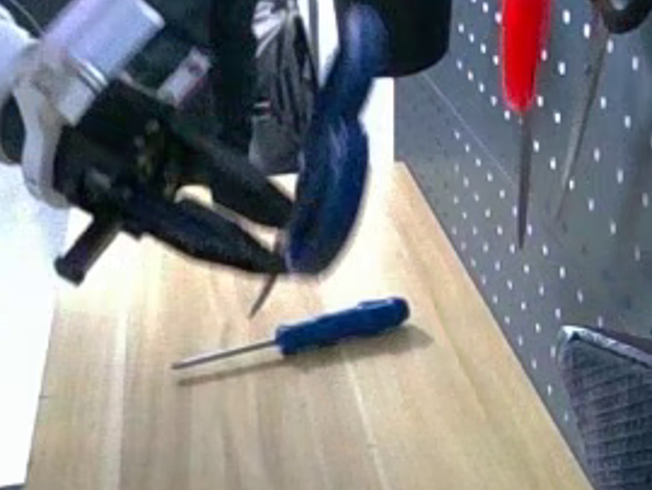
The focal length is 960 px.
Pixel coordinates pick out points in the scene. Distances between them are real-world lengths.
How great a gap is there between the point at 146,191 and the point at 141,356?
0.229 meters

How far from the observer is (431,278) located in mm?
686

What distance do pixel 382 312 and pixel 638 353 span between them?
52.9 centimetres

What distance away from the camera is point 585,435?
10.6 cm

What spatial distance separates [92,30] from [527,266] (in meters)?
0.305

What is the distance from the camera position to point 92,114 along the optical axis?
15.24 inches

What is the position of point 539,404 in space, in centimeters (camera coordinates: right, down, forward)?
(11.7, 8.9, 55.3)

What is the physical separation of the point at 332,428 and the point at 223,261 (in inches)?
6.49

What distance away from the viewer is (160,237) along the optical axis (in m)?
0.408

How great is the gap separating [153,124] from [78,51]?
1.67 inches

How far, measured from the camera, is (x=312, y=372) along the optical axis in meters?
0.586

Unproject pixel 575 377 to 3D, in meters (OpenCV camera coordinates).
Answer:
(0.027, 0.015, 0.109)

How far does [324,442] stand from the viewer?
1.733 ft

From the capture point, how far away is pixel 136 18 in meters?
0.390

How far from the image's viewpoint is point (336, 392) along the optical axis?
1.863 ft

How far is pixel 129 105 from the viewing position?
390 millimetres

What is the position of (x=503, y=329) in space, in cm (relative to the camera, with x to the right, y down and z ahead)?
(10.9, 5.4, 62.4)
